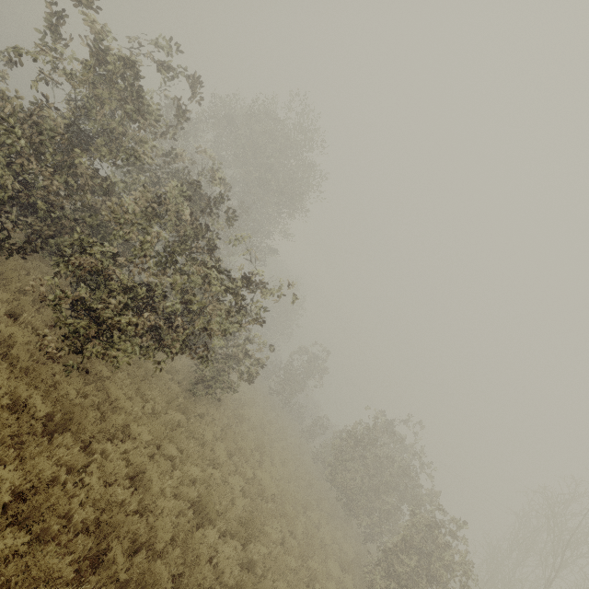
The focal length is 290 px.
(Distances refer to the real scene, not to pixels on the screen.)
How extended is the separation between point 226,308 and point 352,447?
13.8 metres

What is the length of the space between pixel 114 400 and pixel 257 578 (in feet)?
18.5

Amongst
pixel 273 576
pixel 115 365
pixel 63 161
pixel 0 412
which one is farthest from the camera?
pixel 63 161

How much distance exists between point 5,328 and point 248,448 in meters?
9.33

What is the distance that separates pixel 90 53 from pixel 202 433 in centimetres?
1086

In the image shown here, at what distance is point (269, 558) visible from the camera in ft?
28.4

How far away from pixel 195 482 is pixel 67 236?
7.88 m

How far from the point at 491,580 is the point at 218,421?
24.3m

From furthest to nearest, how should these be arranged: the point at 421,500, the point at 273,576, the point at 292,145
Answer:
1. the point at 292,145
2. the point at 421,500
3. the point at 273,576

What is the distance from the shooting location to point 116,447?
261 inches

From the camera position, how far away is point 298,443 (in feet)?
74.6

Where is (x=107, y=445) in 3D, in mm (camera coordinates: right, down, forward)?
(-4106, 3319, 6457)

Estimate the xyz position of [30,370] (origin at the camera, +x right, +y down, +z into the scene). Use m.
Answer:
(-5.18, 1.49, 5.79)

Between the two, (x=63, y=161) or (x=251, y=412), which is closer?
(x=63, y=161)

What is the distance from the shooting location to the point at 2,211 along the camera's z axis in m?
7.10

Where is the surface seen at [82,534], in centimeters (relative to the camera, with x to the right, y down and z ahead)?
(-338, 382, 470)

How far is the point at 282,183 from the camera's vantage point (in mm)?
21609

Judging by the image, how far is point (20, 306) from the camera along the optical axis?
777 centimetres

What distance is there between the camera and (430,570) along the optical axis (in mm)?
11359

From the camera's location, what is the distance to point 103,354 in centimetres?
613

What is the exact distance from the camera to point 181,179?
425 inches

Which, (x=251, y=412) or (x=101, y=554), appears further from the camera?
(x=251, y=412)
